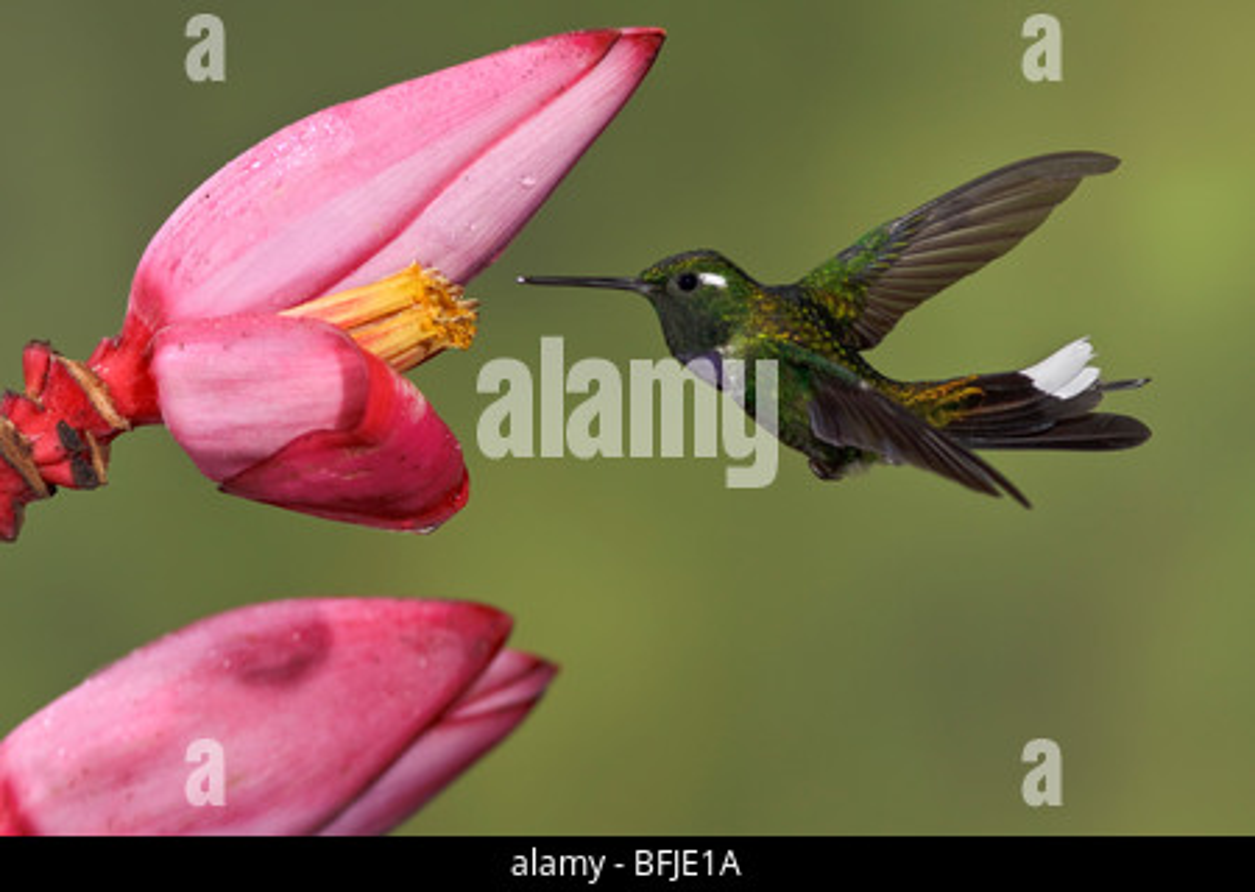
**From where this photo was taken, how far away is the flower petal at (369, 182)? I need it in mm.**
482

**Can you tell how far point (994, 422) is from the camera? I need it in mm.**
524

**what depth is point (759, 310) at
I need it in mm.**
539

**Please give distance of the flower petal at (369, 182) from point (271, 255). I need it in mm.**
18

